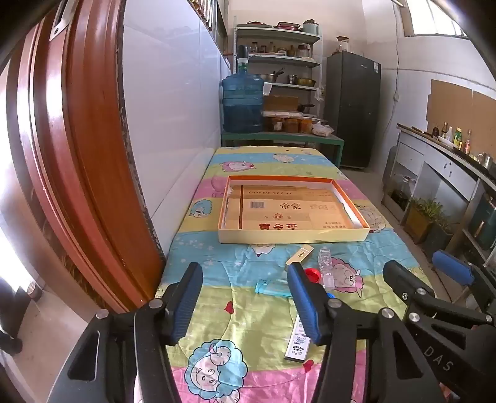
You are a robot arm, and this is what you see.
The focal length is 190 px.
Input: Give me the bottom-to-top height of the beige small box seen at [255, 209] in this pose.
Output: I'd say 3.4 centimeters.
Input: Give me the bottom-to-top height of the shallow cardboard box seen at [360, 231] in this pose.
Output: I'd say 2.9 centimeters.
